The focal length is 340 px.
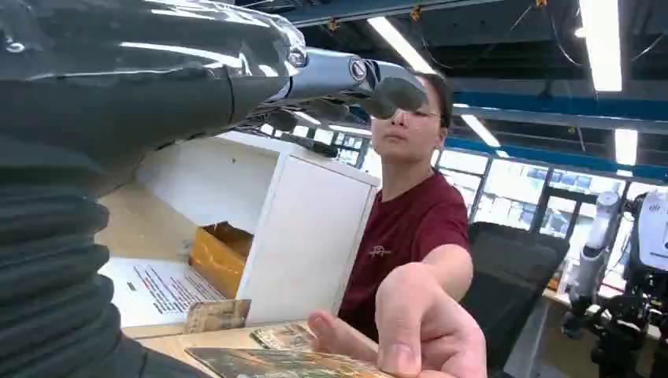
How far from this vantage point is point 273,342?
0.417 meters

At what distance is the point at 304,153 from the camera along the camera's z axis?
0.441m

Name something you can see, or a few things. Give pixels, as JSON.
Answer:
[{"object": "person", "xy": [410, 228]}]
